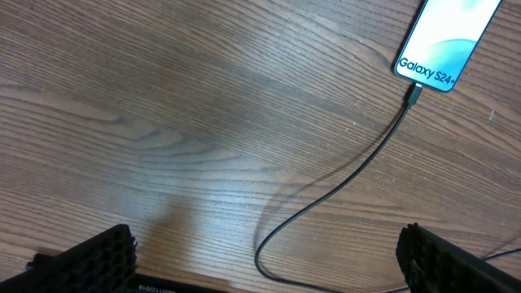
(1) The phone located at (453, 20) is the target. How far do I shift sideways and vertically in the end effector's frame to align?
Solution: right 192 mm, up 70 mm
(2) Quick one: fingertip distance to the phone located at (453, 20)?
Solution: 301 mm
